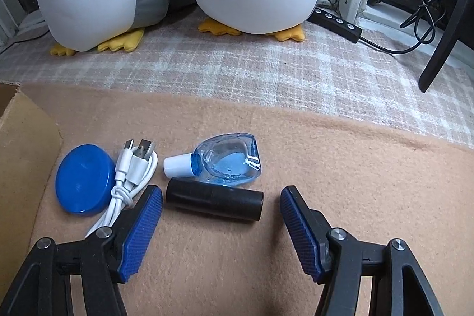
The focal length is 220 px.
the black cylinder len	2.0 inches
